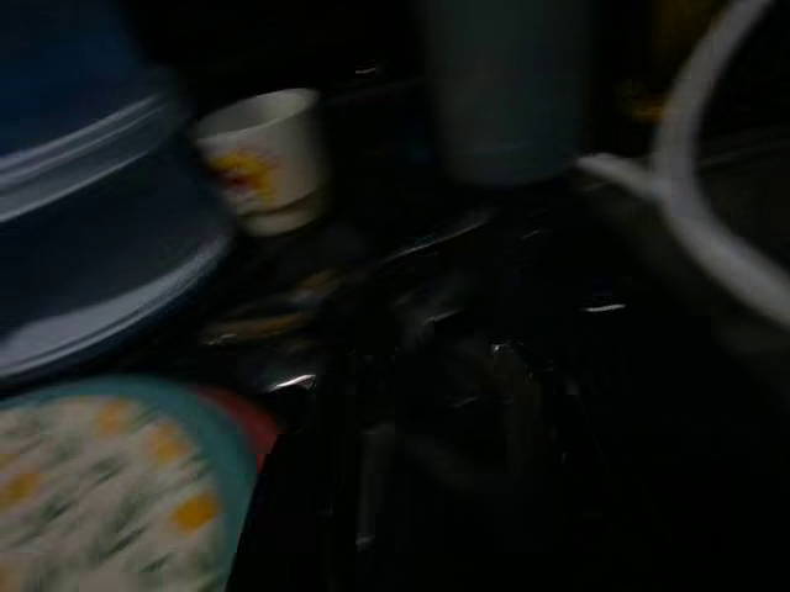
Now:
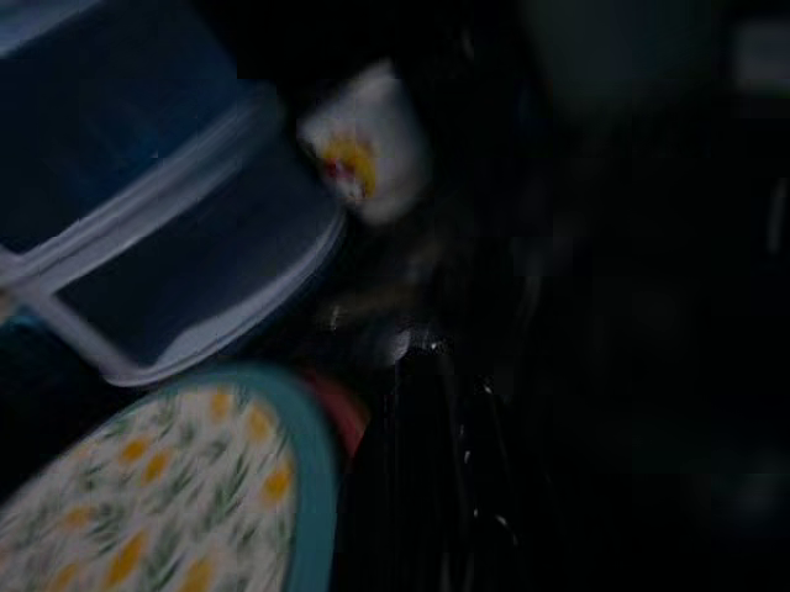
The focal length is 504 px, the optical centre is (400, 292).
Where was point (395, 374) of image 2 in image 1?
on the gripper
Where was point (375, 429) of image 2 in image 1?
on the gripper
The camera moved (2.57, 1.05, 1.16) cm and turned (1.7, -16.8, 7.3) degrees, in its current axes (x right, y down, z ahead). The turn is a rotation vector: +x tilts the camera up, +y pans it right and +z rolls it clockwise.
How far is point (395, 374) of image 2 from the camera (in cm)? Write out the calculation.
Match in image 1: it moves with the camera, so can't triangulate
Depth ≈ 9.5 cm
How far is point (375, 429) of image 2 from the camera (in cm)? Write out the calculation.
Match in image 1: it moves with the camera, so can't triangulate
Depth ≈ 8.4 cm
